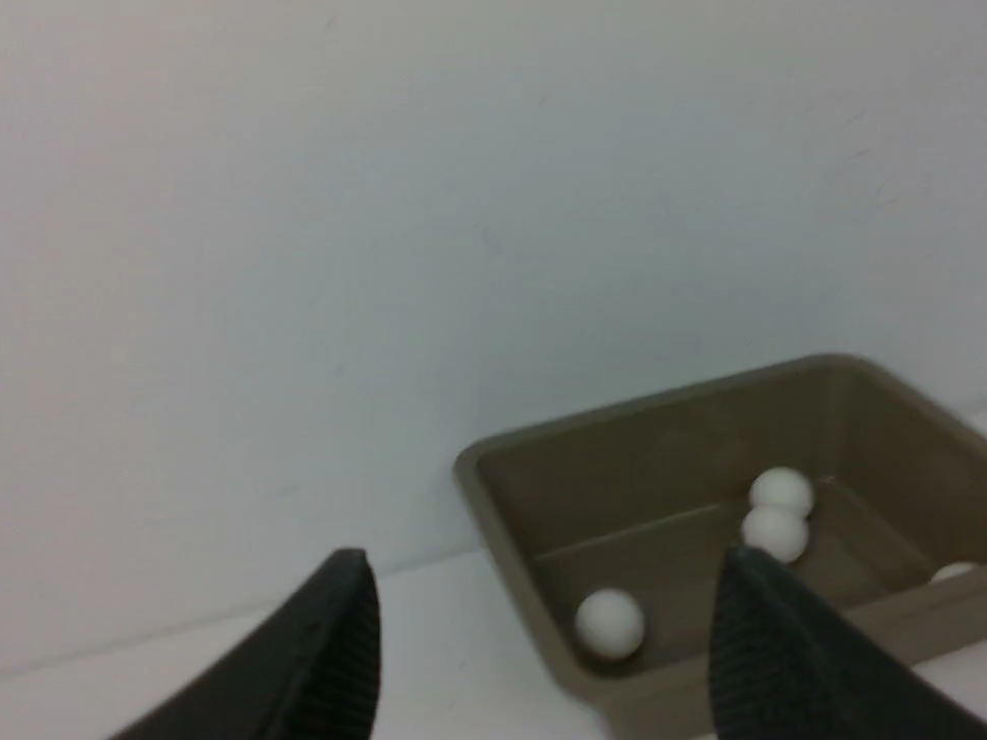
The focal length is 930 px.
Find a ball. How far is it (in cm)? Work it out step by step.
Position in the image: (611, 620)
Opposite edges: (609, 589), (609, 660)
Size in the image = 660 − 589 = 71 px
True size ≈ 4.1 cm
Depth = focal length × true size ÷ size in the image = 930 × 4.1 ÷ 71 = 53.7 cm
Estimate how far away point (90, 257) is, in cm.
46.6
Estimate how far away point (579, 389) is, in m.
0.61
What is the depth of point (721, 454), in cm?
64.2
